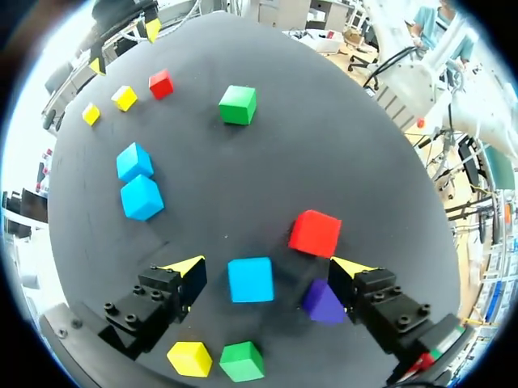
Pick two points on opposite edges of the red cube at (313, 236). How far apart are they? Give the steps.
Real size ≈ 3.1 cm
Endpoints: (309, 253), (321, 213)
Size in pixels = √((321 − 309)² + (253 − 213)²) = 42 px
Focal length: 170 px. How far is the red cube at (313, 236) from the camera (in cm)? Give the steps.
Distance = focal length × real size / size in pixels = 170 × 3.1 / 42 = 12.5 cm
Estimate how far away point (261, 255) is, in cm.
14.2
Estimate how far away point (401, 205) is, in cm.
16.1
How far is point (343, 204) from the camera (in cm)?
15.7
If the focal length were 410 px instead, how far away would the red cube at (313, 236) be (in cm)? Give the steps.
Distance = focal length × real size / size in pixels = 410 × 3.1 / 42 = 30.3 cm
